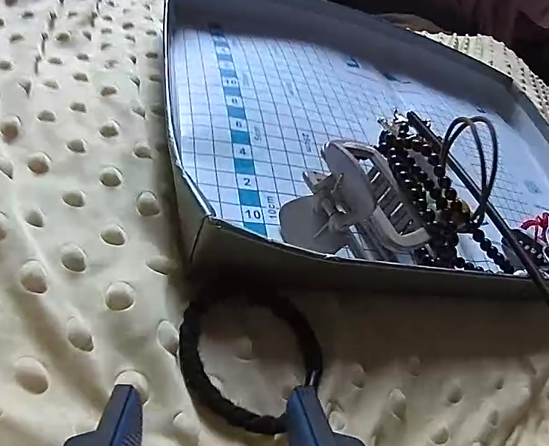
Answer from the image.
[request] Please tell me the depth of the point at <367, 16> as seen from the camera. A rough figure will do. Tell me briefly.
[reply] I'd say 14 inches.
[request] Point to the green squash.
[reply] I'd need a view that shows the green squash, and this one doesn't.
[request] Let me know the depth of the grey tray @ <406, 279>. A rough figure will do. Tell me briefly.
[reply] Somewhere near 7 inches.
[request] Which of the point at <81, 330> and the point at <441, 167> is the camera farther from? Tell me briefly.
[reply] The point at <441, 167>, by depth.
